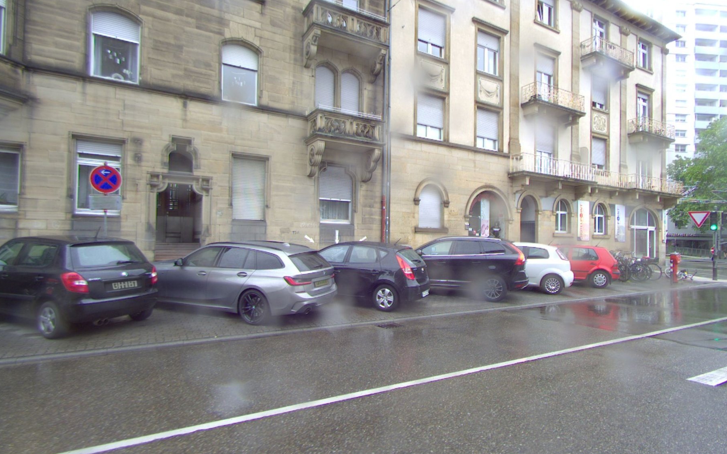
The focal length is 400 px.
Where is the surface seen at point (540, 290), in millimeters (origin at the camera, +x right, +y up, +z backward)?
(5514, -1916, -12192)

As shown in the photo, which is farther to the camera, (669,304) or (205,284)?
(669,304)

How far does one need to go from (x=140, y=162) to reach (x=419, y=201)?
1049 cm

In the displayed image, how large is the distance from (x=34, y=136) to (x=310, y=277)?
890 cm

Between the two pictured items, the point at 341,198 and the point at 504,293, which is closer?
the point at 504,293

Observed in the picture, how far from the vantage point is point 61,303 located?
6.06m

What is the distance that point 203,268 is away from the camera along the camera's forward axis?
788 cm

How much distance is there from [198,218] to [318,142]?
5.69 m

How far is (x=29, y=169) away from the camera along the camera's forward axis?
10773mm

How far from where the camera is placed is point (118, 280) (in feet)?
21.9

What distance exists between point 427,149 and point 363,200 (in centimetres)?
386

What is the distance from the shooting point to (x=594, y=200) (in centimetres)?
2343

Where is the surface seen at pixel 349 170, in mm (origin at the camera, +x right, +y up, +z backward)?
(-527, 2103, -15456)

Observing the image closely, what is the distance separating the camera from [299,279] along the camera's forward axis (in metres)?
7.45

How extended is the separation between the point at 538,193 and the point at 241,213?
15407 millimetres

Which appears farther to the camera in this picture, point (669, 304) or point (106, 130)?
point (669, 304)

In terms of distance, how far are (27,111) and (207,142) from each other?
14.4 ft

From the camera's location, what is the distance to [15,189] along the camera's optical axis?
10821 mm

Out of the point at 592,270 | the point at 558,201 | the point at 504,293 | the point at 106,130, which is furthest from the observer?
the point at 558,201

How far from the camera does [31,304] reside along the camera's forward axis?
634 cm

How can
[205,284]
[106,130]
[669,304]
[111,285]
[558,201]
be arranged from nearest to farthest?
1. [111,285]
2. [205,284]
3. [106,130]
4. [669,304]
5. [558,201]

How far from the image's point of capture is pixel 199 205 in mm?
12832

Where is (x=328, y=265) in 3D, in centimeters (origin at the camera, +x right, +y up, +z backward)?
(-69, -75, -793)
